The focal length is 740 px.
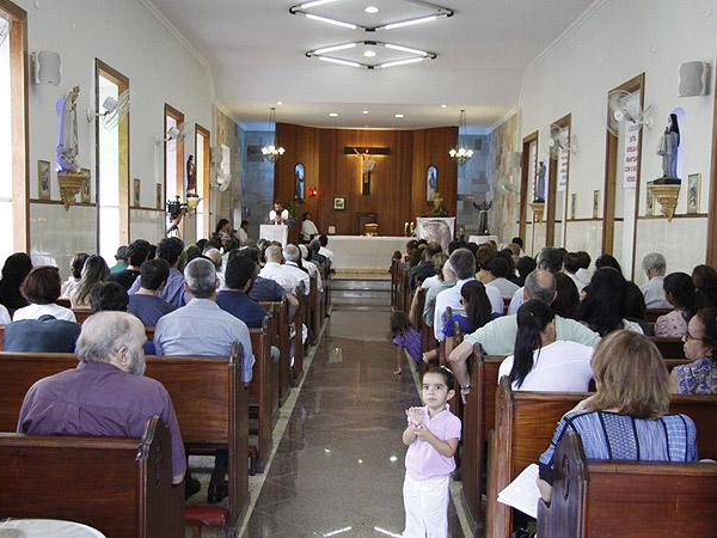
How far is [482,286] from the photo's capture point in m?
4.43

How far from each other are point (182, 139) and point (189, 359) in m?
8.65

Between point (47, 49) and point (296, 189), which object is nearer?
point (47, 49)

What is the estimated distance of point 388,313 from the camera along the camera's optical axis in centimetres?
1107

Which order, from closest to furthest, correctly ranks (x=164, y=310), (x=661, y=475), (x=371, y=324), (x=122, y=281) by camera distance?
(x=661, y=475), (x=164, y=310), (x=122, y=281), (x=371, y=324)

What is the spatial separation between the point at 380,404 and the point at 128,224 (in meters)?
4.88

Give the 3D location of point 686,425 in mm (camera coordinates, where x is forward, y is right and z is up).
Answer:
(2147, 941, -447)

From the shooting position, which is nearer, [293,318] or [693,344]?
[693,344]

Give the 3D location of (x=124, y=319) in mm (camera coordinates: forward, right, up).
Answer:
(2441, -768, -167)

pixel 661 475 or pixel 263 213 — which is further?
pixel 263 213

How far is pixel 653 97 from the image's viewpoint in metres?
7.62

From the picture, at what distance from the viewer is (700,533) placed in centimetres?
197

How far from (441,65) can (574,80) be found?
3556mm

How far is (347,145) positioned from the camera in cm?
1978

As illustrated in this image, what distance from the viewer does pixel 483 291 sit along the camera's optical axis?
440 centimetres

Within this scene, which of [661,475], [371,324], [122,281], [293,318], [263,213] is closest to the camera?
[661,475]

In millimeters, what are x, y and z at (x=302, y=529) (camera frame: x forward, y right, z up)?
(3411, -255, -1191)

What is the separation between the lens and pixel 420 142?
63.2 feet

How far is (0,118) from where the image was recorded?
639 cm

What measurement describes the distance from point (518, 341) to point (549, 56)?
10.1 metres

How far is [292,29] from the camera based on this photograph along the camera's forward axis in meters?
11.0

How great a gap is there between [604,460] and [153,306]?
283 cm

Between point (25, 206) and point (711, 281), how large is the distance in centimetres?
539
